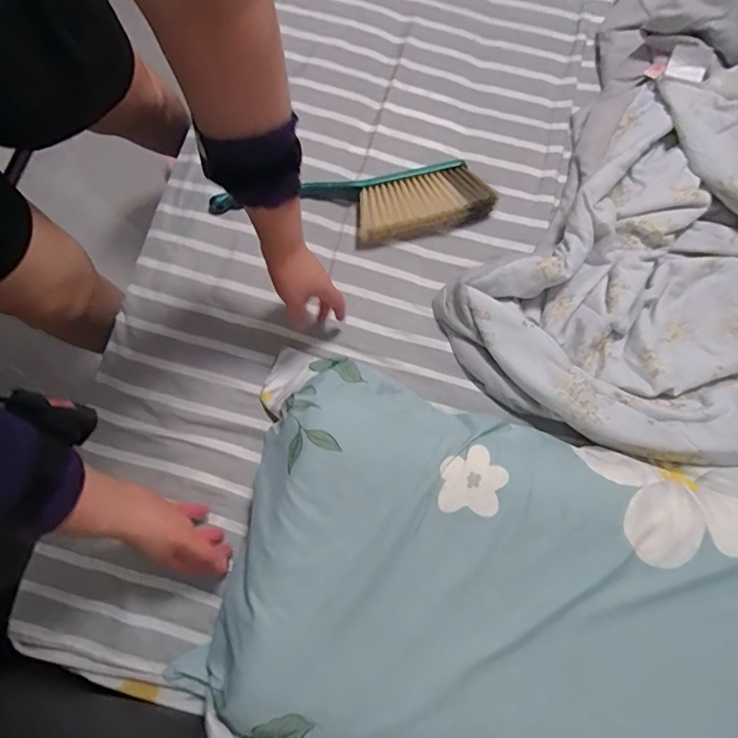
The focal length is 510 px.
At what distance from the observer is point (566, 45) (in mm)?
842

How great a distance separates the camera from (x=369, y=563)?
51.7cm

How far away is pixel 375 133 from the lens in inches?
30.44

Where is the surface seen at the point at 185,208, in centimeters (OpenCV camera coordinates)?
(-26.2, -23.0, 72.3)

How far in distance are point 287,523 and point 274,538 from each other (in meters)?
0.02

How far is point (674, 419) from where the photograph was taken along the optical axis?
59.3 centimetres

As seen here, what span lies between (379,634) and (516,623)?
141 mm

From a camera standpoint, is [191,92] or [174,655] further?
[174,655]

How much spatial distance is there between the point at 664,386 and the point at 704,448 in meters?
0.11

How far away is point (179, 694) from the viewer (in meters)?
0.57

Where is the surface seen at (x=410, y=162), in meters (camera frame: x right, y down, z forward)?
(0.061, -0.306, 0.749)

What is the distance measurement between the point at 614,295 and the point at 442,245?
24.0 cm

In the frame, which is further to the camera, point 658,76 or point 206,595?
point 658,76

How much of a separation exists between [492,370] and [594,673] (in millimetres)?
346

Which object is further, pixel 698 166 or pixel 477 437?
pixel 698 166

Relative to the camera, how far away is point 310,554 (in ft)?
1.73

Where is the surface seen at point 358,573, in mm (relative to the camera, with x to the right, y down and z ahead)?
(-11, 210, 518)

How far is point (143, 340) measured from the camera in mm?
673

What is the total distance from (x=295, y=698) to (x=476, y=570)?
0.718ft

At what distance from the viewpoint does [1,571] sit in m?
0.86

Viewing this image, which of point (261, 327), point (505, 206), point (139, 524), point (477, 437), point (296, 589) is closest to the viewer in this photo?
point (139, 524)

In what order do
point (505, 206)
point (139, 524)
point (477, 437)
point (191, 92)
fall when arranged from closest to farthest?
point (191, 92)
point (139, 524)
point (477, 437)
point (505, 206)

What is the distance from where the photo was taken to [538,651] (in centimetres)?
51.4
